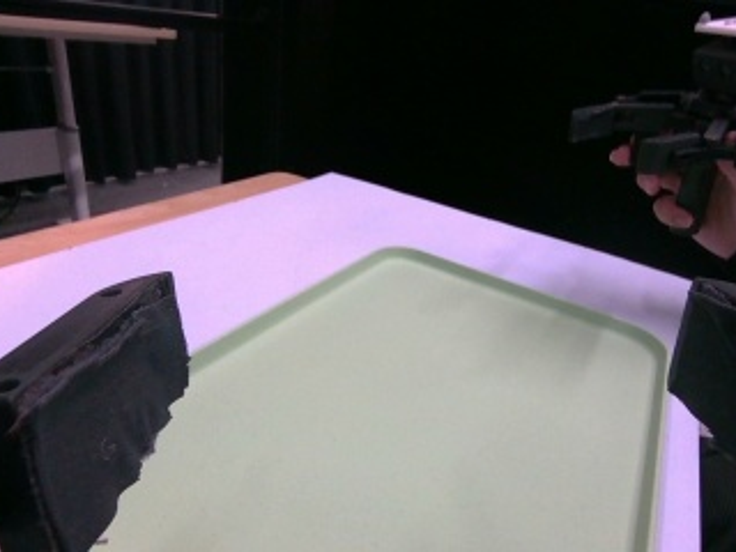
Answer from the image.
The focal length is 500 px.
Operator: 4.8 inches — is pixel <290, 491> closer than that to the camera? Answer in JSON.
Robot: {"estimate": false}
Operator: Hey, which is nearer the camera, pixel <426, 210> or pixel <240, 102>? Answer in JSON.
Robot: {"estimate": "pixel <426, 210>"}
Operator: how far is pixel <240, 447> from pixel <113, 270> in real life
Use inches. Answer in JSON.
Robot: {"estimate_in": 9.0}
